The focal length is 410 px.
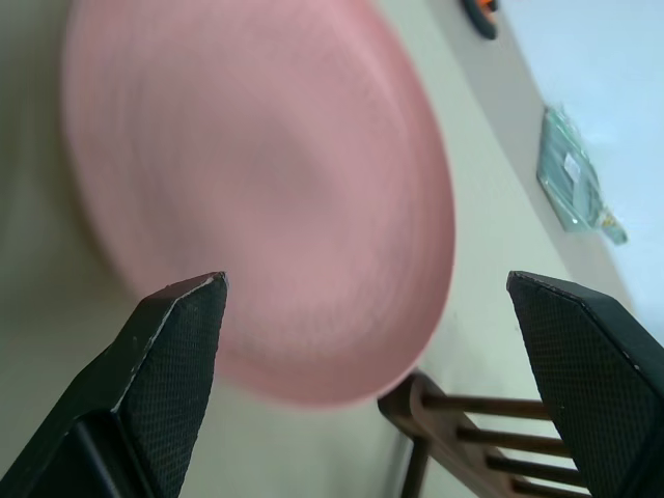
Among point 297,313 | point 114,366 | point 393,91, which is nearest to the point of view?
point 114,366

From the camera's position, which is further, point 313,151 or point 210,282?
point 313,151

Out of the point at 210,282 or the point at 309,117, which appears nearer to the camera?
the point at 210,282

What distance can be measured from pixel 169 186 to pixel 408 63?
0.564ft

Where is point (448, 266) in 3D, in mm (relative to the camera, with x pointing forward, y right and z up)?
(226, 64, -8)

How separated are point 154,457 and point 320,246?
0.124 m

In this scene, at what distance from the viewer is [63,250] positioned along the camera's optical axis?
0.105m

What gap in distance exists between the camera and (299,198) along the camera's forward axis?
0.177 metres

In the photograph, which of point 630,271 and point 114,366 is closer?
point 114,366

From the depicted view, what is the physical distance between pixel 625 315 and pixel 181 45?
155 mm

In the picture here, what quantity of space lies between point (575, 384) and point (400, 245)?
0.503 feet

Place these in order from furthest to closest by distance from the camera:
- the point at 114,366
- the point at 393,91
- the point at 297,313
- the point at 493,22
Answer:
the point at 493,22 > the point at 393,91 > the point at 297,313 > the point at 114,366

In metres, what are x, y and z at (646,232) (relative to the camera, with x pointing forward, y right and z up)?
(0.639, 0.496, 0.029)

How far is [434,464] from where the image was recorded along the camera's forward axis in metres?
0.224

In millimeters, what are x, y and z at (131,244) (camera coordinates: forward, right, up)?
(118, -58, 2)

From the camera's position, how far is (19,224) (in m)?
0.099

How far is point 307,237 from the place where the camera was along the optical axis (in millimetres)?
176

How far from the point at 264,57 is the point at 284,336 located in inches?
4.66

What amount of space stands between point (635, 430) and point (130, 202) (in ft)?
0.418

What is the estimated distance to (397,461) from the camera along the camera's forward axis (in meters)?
0.201

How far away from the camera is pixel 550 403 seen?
83mm

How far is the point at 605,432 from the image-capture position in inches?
2.65

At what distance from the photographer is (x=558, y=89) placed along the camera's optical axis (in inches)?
20.54
